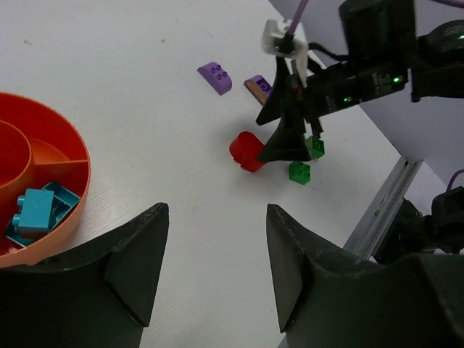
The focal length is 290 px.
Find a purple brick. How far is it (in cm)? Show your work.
Location: (216, 76)
Edges: (205, 64), (229, 90)
Span in the image = sqrt((229 - 205)^2 + (90 - 64)^2) = 35 px
True span ≈ 6.0 cm
Distance = focal length * true span / span in the image = 290 * 6.0 / 35 = 49.7 cm
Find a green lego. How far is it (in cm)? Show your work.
Location: (300, 170)
Edges: (289, 173), (309, 173)
Span in the image = 309 - 289 = 20 px
True span ≈ 3.5 cm
Distance = focal length * true span / span in the image = 290 * 3.5 / 20 = 50.8 cm
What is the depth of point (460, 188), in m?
0.467
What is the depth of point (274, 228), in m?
0.118
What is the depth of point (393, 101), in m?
0.716
